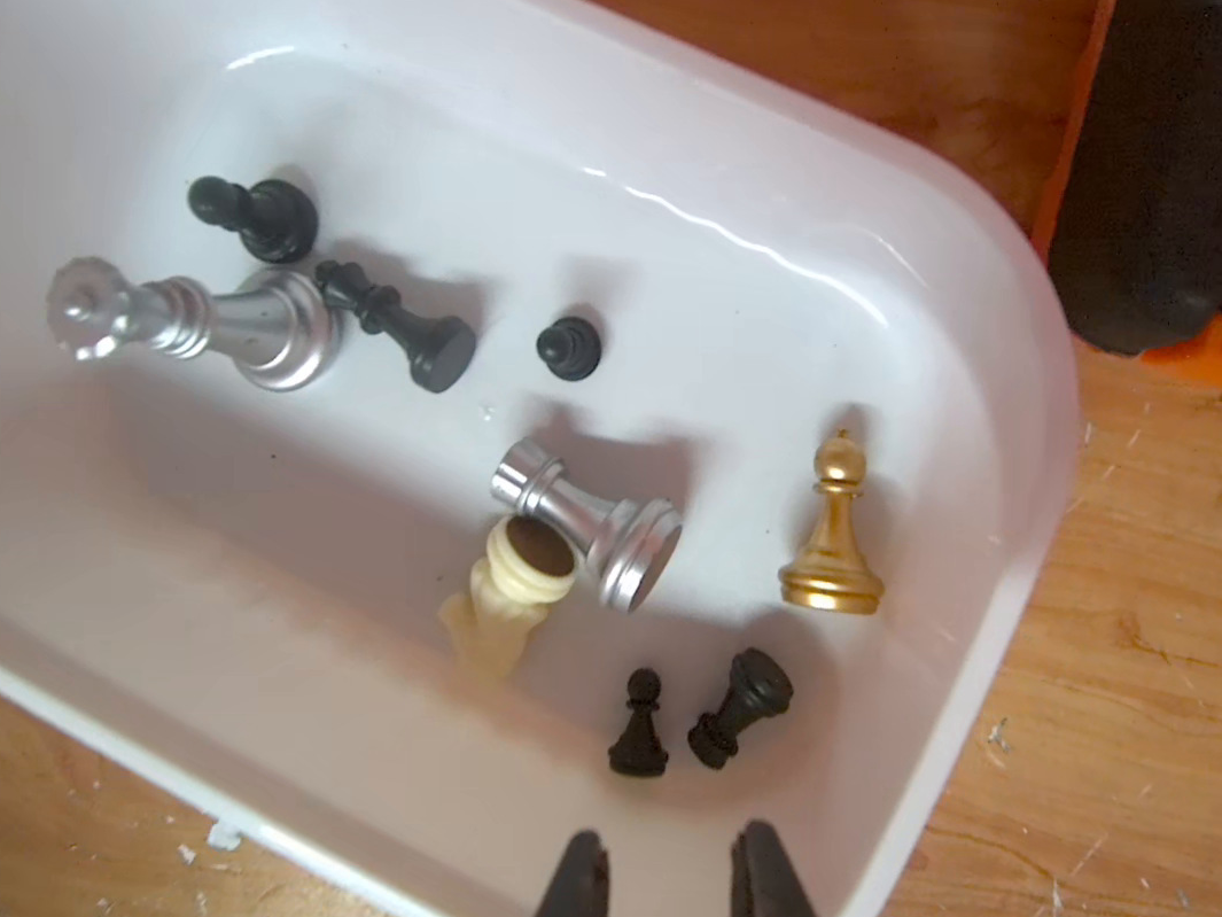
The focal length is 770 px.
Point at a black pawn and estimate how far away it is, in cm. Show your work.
Position in the image: (755, 698)
Endpoints: (690, 745), (780, 666)
Size in the image = √((780 − 690)² + (745 − 666)²) = 120 px
Physical size ≈ 3.1 cm
Distance from the camera = focal length × physical size ÷ size in the image = 770 × 3.1 ÷ 120 = 19.9 cm
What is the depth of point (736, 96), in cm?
13.9
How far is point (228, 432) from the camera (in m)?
0.226
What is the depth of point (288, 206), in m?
0.209
